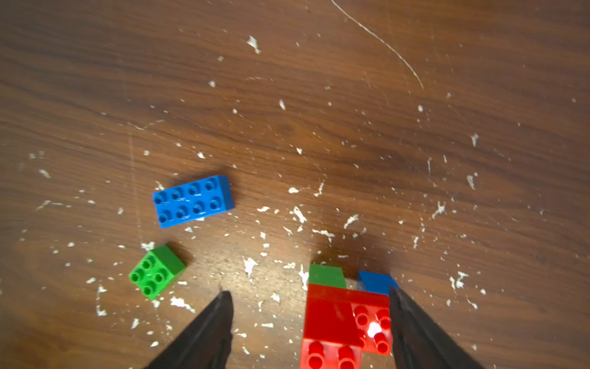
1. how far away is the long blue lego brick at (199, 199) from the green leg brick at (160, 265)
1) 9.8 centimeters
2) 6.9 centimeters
2) 6.9 centimeters
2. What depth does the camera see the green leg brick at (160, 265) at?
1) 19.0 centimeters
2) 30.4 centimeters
1) 19.0 centimeters
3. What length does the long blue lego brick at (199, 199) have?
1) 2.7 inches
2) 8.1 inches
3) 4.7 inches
1) 2.7 inches
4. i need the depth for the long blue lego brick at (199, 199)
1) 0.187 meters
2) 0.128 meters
1) 0.187 meters
